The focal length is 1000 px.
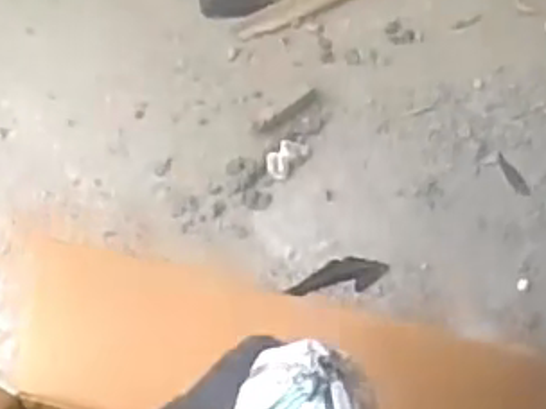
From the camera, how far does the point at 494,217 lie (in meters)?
0.972

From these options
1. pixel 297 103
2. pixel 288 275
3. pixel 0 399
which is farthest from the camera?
pixel 297 103

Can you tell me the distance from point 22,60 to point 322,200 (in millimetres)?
350

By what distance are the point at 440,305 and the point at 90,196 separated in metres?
0.344

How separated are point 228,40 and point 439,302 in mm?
364

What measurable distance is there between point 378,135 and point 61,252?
50.4 cm

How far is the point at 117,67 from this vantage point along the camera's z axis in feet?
3.418

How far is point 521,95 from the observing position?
41.67 inches

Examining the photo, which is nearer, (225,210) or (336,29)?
(225,210)

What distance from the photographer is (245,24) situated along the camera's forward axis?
3.561 feet

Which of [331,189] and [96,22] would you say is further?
[96,22]

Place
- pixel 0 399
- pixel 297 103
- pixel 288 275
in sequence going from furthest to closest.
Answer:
pixel 297 103, pixel 288 275, pixel 0 399

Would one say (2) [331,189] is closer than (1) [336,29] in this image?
Yes

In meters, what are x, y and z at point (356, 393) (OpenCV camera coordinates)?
(0.029, 0.065, 0.344)

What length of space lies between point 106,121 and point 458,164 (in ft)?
1.157

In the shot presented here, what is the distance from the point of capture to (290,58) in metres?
1.064

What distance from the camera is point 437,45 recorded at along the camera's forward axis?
108.6cm

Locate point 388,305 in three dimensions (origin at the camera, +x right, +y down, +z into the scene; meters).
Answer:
(0.105, 0.092, 0.915)

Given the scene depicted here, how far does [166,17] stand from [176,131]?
0.518ft

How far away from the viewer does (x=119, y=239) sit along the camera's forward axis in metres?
0.945

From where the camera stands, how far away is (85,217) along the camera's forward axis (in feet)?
3.116

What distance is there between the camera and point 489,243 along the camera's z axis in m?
0.956

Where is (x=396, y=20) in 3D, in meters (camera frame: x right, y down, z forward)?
(0.133, -0.199, 1.098)
